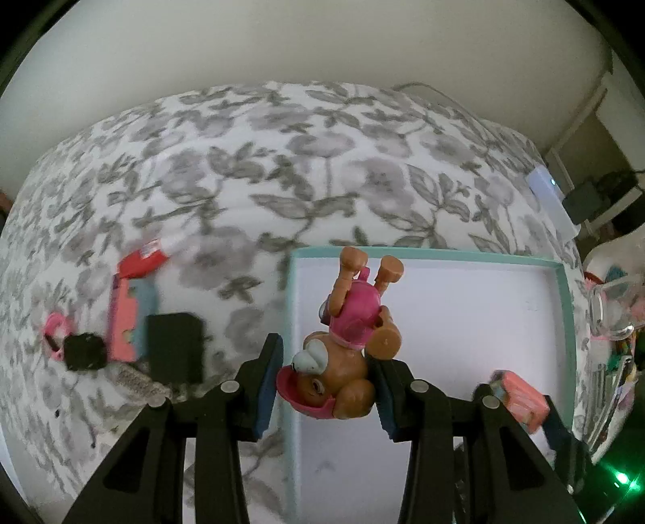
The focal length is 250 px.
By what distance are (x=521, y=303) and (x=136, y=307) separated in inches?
14.19

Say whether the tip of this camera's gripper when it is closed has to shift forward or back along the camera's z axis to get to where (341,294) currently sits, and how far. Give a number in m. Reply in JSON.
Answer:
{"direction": "back", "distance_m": 0.037}

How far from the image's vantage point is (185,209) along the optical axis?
0.212 meters

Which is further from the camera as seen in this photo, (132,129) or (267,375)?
(132,129)

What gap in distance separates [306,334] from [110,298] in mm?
202

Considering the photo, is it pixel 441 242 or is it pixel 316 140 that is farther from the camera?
pixel 316 140

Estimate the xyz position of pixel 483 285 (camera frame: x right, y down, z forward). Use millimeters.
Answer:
(152, 8, 196)

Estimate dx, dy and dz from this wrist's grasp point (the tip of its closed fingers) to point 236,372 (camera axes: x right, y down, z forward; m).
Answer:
(-0.064, 0.038, 0.040)

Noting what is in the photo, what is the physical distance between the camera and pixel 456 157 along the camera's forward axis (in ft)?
0.821

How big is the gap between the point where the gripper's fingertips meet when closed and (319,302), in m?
0.059

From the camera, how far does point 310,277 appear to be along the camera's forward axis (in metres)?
0.191

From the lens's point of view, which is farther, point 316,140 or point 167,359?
point 316,140

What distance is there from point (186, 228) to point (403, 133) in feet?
0.874

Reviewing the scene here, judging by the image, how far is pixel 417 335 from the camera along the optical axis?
180 millimetres

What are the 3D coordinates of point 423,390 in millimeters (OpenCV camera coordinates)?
(35, 39, 73)

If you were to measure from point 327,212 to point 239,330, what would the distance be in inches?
4.87

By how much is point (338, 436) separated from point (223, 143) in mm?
311

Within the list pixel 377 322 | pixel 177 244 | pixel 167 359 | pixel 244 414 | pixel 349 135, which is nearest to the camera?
pixel 244 414

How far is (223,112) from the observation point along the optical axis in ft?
0.860

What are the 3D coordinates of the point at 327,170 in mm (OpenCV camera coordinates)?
(6, -105, 229)

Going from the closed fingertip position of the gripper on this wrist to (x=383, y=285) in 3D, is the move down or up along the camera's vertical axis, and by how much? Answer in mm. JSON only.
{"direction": "up", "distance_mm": 31}

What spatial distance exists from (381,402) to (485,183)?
29.0 centimetres

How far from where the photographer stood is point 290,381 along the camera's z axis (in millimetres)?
94

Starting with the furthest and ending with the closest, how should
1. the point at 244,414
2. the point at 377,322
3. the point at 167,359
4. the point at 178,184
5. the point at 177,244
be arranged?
the point at 178,184, the point at 177,244, the point at 167,359, the point at 377,322, the point at 244,414

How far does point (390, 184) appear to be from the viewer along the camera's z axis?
22.7cm

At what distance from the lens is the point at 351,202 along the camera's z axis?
217 mm

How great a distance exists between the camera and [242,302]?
0.614 ft
